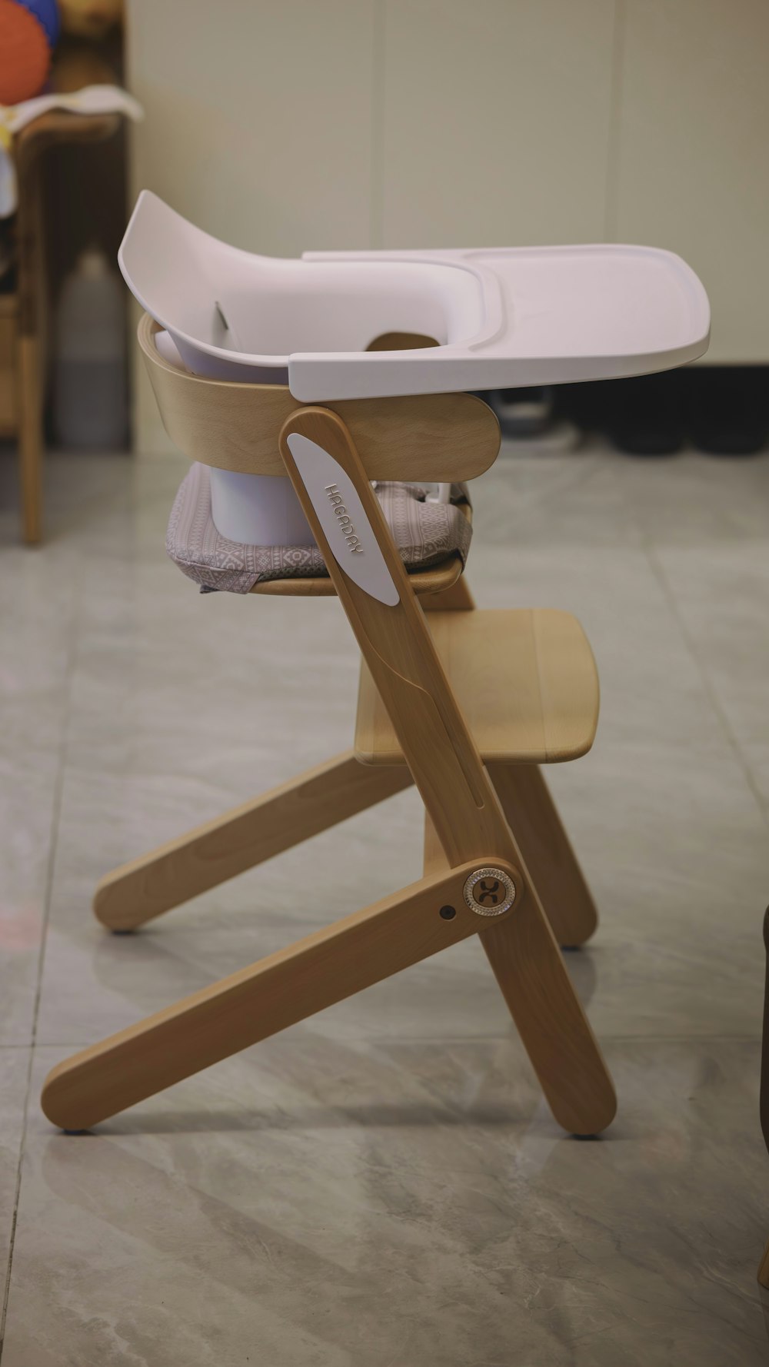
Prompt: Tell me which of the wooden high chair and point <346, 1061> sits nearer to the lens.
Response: The wooden high chair.

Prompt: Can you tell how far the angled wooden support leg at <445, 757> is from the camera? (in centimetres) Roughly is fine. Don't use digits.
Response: One hundred eighty-six centimetres.

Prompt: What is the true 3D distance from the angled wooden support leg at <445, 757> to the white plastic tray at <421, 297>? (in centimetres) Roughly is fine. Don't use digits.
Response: Forty-four centimetres.

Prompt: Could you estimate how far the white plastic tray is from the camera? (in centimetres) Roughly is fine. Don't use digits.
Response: Two hundred centimetres.

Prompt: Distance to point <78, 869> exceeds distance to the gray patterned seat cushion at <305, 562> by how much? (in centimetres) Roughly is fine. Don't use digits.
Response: Fifty-seven centimetres.

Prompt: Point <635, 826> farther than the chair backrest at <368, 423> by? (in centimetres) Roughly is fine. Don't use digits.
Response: Seventy-eight centimetres.

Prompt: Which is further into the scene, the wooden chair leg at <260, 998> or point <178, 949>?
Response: Point <178, 949>.

